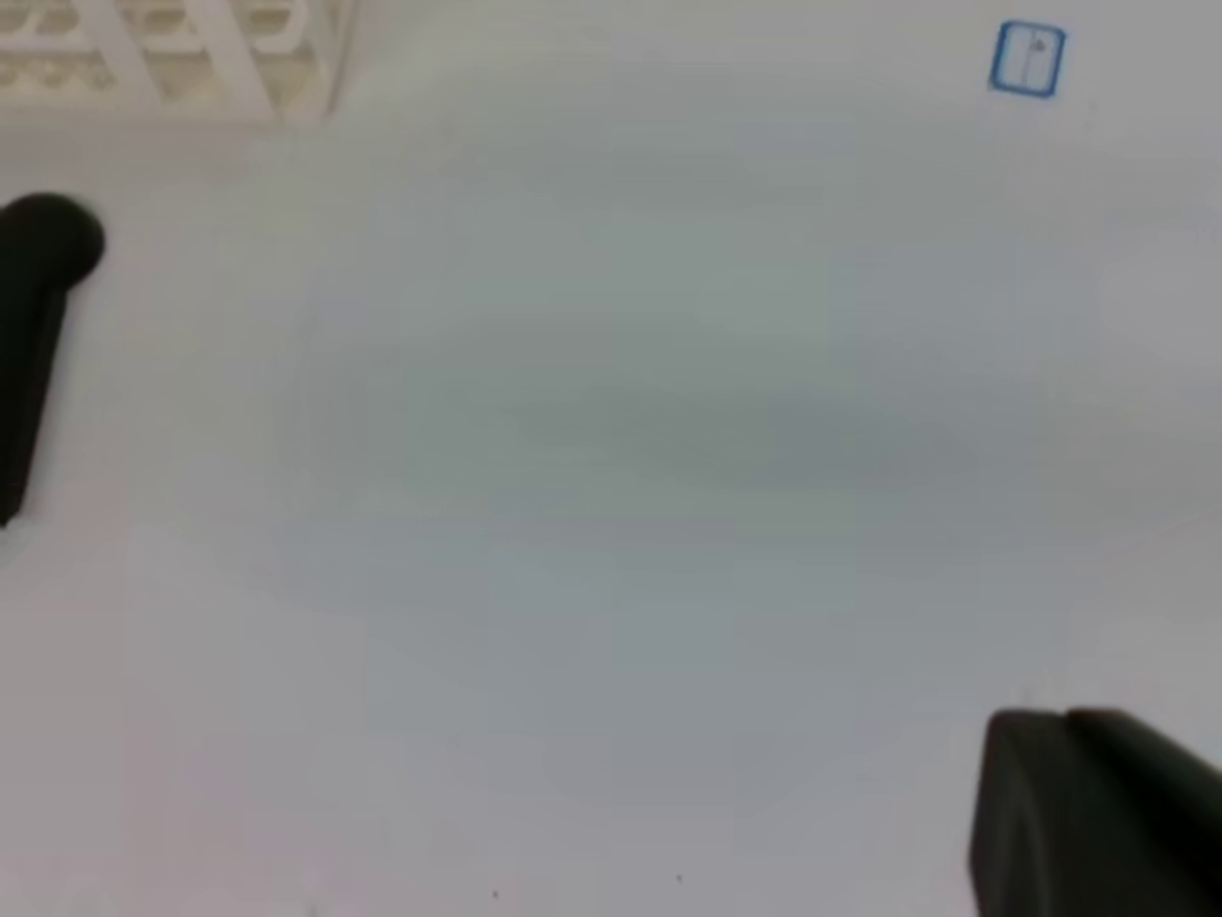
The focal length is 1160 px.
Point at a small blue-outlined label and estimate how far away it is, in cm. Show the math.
Position in the image: (1028, 58)
Edge pixels: (995, 52), (1060, 64)
Size in pixels = sqrt((1060 - 995)**2 + (64 - 52)**2) = 66 px
Real size ~ 2.9 cm
Distance = focal length * real size / size in pixels = 1160 * 2.9 / 66 = 51.0 cm
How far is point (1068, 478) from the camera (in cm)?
43.1
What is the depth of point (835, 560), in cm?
41.9
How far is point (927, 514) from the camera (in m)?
0.43
